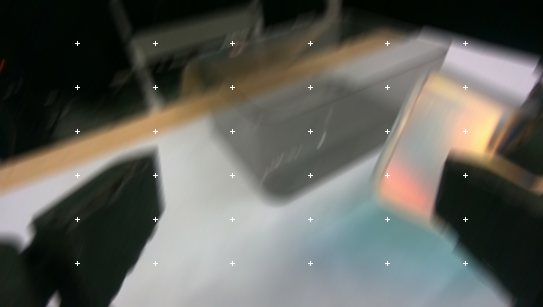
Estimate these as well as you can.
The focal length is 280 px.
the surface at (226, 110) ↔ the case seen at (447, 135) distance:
7.4in.
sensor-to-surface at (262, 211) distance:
10.4in.
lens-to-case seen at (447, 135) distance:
5.6in.
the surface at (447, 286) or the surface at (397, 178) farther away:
The surface at (447, 286).
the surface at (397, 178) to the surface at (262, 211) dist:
5.7in.
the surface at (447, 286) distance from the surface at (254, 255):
5.8in.
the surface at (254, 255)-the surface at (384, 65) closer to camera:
The surface at (254, 255).
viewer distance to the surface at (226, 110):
10.6in.
